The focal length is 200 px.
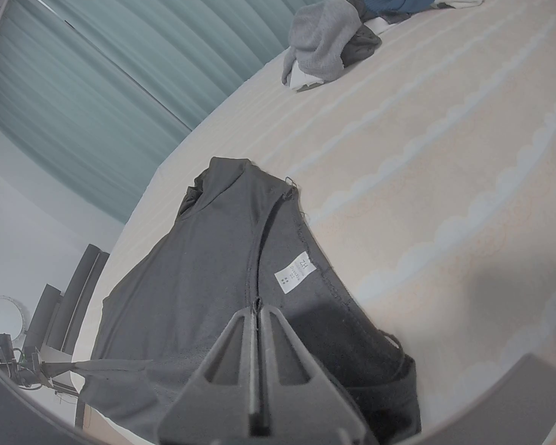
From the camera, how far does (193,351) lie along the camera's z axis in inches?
6.07

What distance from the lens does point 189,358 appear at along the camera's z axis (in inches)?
5.93

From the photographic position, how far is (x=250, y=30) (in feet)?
3.228

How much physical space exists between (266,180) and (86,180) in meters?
2.576

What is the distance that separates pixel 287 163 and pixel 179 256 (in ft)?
0.700

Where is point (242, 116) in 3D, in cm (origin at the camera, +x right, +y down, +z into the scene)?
(-9.8, -31.1, 52.4)

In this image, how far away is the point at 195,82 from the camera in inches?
45.90

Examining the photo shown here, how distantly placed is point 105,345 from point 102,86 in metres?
1.888

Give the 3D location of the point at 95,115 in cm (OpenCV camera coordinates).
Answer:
(-161.2, -94.6, 114.7)

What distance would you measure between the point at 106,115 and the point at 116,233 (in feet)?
4.877

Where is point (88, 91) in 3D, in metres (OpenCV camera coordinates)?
(-1.579, -1.104, 0.975)

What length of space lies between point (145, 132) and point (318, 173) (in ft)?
5.958

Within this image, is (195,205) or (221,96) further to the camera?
(221,96)

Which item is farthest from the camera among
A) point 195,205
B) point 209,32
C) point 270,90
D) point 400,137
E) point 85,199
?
point 85,199

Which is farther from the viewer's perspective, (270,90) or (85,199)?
(85,199)

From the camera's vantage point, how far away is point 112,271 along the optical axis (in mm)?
600

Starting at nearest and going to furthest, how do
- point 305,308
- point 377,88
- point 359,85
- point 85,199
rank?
point 305,308, point 377,88, point 359,85, point 85,199

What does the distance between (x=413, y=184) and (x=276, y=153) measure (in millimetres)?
193

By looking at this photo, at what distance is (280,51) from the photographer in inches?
43.98

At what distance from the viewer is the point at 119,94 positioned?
108.9 centimetres

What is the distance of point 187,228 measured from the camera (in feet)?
1.023

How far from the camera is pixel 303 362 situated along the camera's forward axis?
2.30 inches

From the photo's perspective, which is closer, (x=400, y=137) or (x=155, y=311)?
(x=400, y=137)
